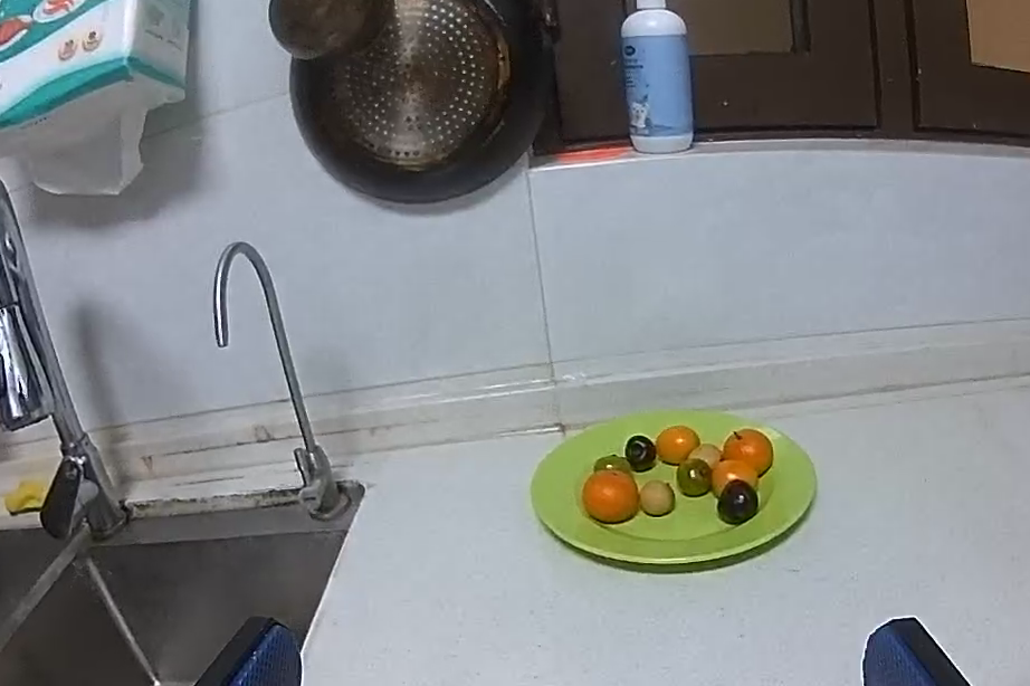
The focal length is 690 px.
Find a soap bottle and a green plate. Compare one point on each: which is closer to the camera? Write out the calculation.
Soap bottle: pixel (658, 62), depth ≈ 53.7 cm
Green plate: pixel (775, 525), depth ≈ 45.5 cm
Compare the depths: 45.5 < 53.7
Closer to the camera: green plate
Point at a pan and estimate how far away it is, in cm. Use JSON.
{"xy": [418, 89], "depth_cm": 49.5}
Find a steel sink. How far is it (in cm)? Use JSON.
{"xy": [32, 631], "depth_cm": 47.2}
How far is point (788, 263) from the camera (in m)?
0.62
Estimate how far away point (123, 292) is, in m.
0.59
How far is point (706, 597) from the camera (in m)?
0.42
